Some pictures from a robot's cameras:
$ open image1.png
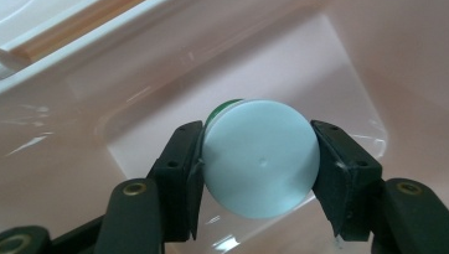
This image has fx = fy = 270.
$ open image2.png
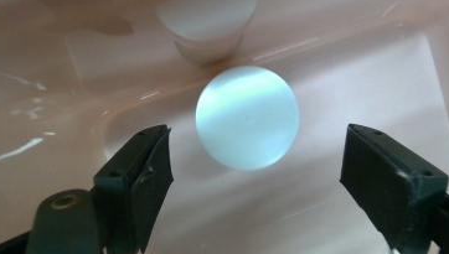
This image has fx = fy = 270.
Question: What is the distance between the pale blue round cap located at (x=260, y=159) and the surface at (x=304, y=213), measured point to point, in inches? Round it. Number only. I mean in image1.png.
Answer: 6

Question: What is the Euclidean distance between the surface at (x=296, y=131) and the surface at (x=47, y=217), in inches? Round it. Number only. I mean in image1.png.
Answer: 5

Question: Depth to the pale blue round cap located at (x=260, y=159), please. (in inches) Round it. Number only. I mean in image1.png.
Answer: 4

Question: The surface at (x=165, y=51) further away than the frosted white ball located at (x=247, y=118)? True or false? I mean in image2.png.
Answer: true

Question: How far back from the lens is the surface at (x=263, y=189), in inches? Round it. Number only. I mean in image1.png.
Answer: 4

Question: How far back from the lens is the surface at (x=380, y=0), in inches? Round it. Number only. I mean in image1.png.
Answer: 7

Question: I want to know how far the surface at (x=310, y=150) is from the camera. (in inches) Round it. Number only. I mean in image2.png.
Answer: 6

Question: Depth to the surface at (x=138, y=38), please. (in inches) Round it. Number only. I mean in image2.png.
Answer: 6

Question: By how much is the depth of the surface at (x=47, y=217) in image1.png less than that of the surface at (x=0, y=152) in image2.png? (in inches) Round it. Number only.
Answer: 1

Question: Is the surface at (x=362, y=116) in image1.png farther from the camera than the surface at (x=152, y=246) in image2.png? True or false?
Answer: true

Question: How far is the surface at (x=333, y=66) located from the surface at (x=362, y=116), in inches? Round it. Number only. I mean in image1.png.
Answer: 2

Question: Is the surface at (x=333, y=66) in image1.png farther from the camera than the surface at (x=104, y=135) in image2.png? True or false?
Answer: true

